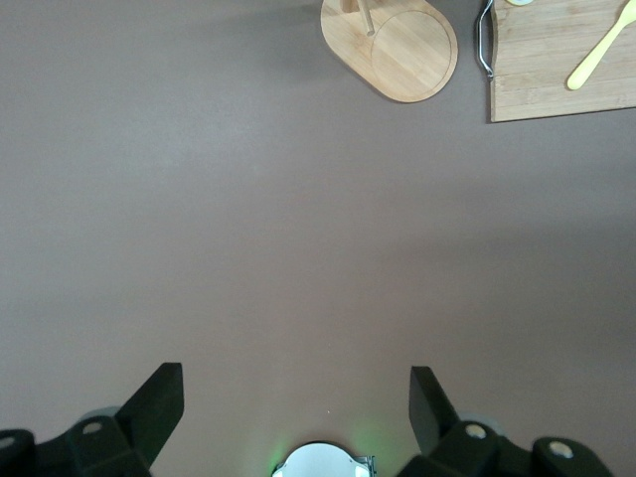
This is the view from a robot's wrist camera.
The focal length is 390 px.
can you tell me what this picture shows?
a view past two black gripper fingers onto a plain grey-brown surface, with a rounded wooden stand and a wooden board with a pale yellow utensil on it along the top edge.
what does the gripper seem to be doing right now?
it's open and holding nothing, hovering over a mostly bare surface.
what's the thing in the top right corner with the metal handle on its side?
a wooden board
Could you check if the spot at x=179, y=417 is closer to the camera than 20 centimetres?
yes
